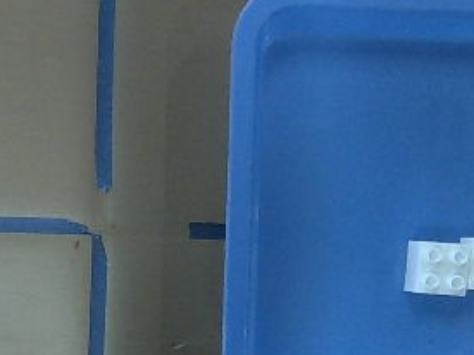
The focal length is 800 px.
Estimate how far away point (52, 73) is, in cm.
49.7
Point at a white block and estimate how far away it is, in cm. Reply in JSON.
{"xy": [435, 266], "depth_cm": 49.3}
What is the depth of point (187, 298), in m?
0.511
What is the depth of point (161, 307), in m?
0.511
